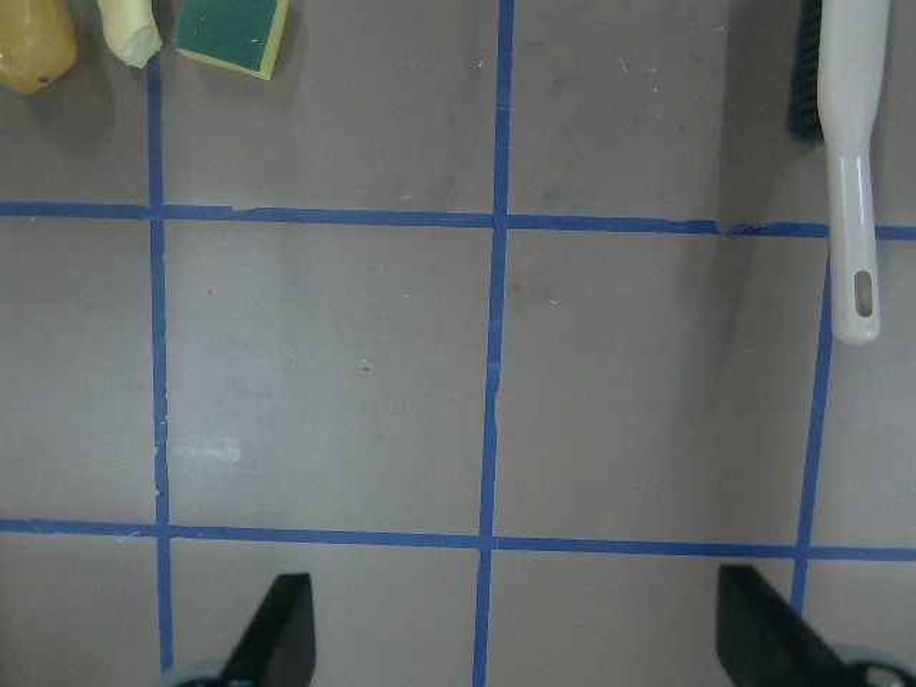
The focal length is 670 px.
If a robot told to pick up whichever of the brush handle at (x=853, y=25) or the sponge at (x=234, y=35) is on the right grabbed the wrong one, which did it grab?
the sponge

If tape were laid horizontally from the left edge of the picture, which would it reach using less tape, the sponge at (x=234, y=35) or the brush handle at (x=853, y=25)?
the sponge

